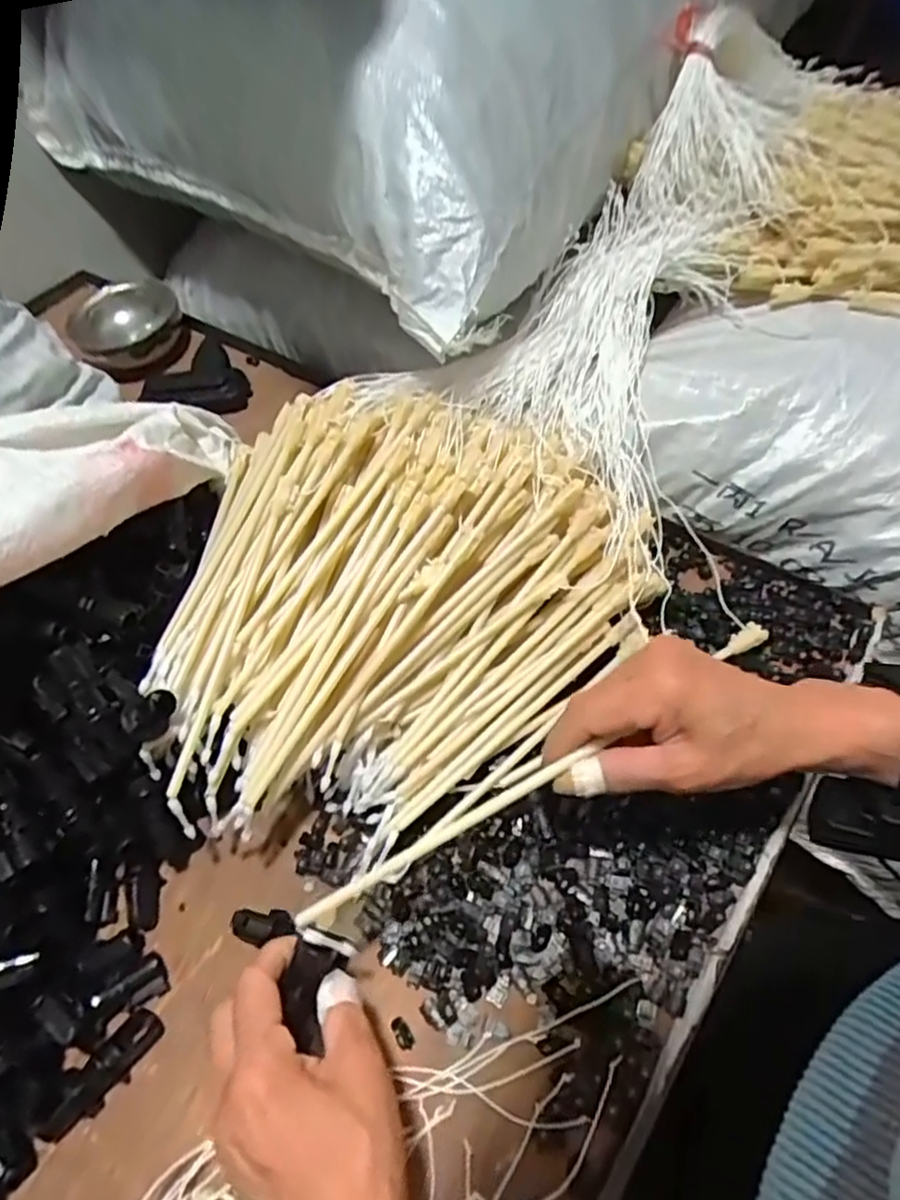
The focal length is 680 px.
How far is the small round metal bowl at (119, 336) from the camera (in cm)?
69.8
